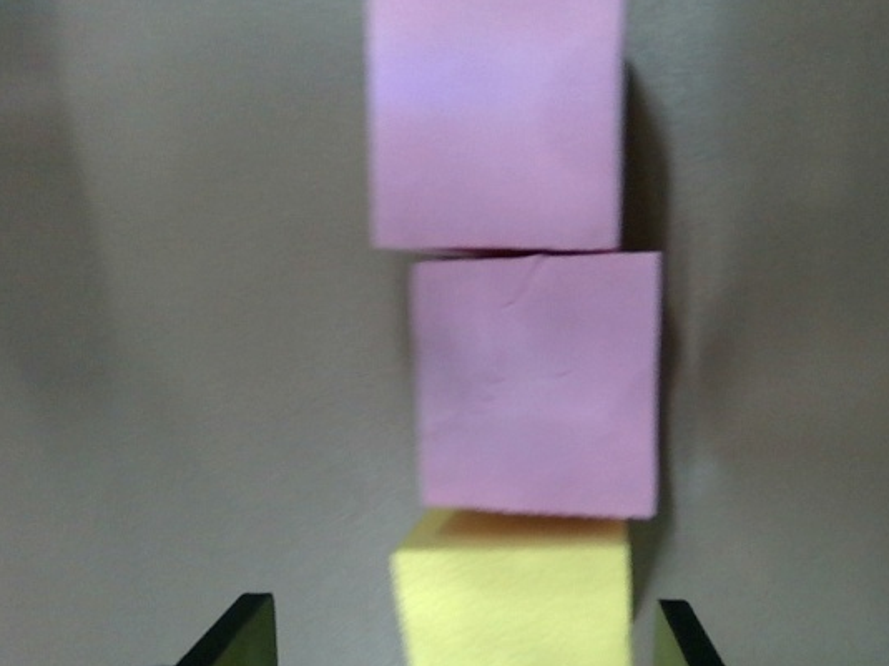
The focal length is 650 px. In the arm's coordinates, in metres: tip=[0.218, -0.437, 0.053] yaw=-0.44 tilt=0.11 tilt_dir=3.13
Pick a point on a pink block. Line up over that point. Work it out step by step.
Pink block: at (496, 78)
Where the gripper would land: (467, 629)
Error right in the image: about 0.011 m
Error up in the image: about 0.134 m
Image right, in the arm's axes = (cos(yaw), sin(yaw)) = (cos(-0.44), sin(-0.44)) = (0.905, -0.426)
Image up, in the arm's axes = (-sin(yaw), cos(yaw)) = (0.426, 0.905)
Move = error right * image right + error up * image up = 0.011 * (0.905, -0.426) + 0.134 * (0.426, 0.905) = (0.067, 0.117) m
New position = tip + move = (0.218, -0.437) + (0.067, 0.117) = (0.285, -0.320) m
Distance to move = sqrt(0.067^2 + 0.117^2) = 0.135 m
Lined up already (within 0.02 m)? 0.135 >= 0.02, so no
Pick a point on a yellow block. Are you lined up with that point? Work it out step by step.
Yellow block: at (514, 602)
Where the gripper would land: (467, 629)
Error right in the image: about 0.013 m
Error up in the image: about 0.008 m
Image right, in the arm's axes = (cos(yaw), sin(yaw)) = (cos(-0.44), sin(-0.44)) = (0.905, -0.426)
Image up, in the arm's axes = (-sin(yaw), cos(yaw)) = (0.426, 0.905)
Move = error right * image right + error up * image up = 0.013 * (0.905, -0.426) + 0.008 * (0.426, 0.905) = (0.015, 0.002) m
New position = tip + move = (0.218, -0.437) + (0.015, 0.002) = (0.233, -0.435) m
Distance to move = sqrt(0.015^2 + 0.002^2) = 0.015 m
Lined up (within 0.02 m)? 0.015 < 0.02, so yes
